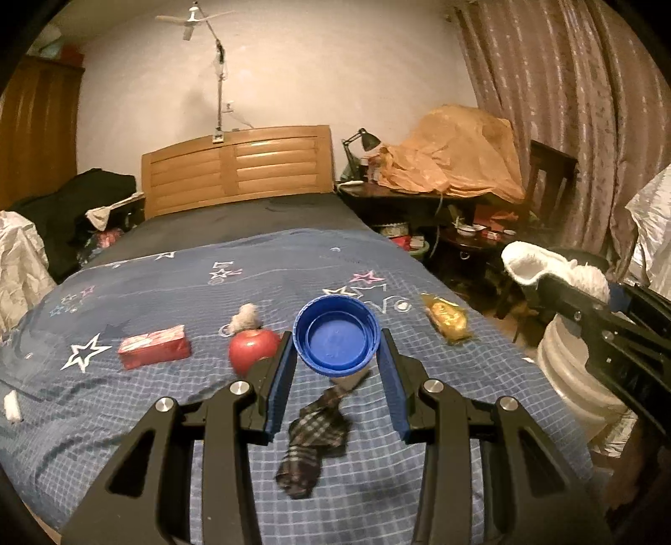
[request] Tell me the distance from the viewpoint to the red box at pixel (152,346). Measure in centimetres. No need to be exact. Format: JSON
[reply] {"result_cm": 32}
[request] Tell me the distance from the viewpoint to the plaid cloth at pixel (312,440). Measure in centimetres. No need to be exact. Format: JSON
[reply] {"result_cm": 21}
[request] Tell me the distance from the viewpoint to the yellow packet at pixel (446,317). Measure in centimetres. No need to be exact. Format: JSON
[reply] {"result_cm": 37}
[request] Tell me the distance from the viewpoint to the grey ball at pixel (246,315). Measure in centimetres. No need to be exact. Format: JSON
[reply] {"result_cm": 41}
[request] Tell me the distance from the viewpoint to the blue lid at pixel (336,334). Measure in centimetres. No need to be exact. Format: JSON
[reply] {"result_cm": 12}
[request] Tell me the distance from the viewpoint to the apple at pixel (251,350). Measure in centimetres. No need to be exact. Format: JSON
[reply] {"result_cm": 30}
